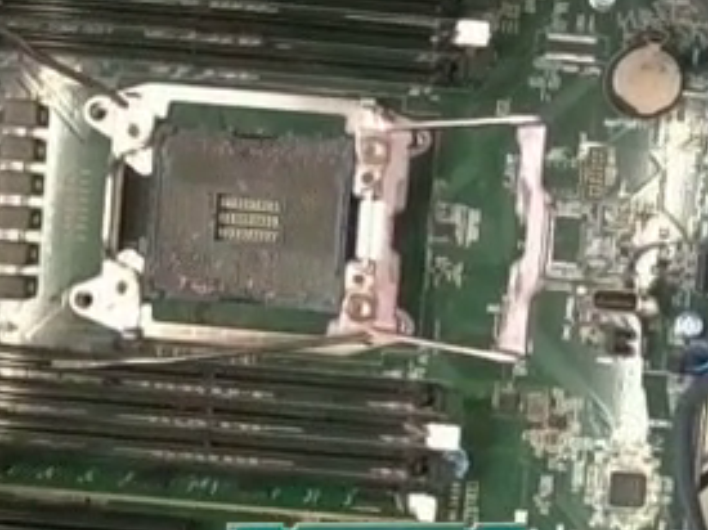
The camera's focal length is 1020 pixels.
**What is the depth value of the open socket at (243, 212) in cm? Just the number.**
30.5

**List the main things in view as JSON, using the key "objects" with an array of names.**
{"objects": ["motherboard", "CPU socket", "metal load frame", "lever wires", "memory slots", "coin cell battery", "chips", "cable"]}

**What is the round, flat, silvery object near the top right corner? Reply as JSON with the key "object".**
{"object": "coin cell battery"}

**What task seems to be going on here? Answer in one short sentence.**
A processor seems to be about to be installed in, or to have been removed from, a computer board.

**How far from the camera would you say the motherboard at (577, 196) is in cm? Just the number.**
31.2

